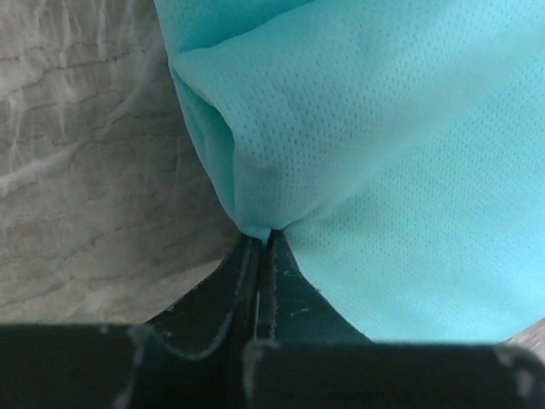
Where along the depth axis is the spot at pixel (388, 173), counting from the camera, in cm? 13.5 centimetres
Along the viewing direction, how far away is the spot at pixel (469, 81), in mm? 118 millimetres
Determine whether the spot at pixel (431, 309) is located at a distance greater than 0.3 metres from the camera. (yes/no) no
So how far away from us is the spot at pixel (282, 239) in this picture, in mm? 135 millimetres
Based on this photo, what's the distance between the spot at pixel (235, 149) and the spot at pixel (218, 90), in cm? 1.3 centimetres
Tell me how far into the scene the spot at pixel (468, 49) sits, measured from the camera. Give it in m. 0.108 metres
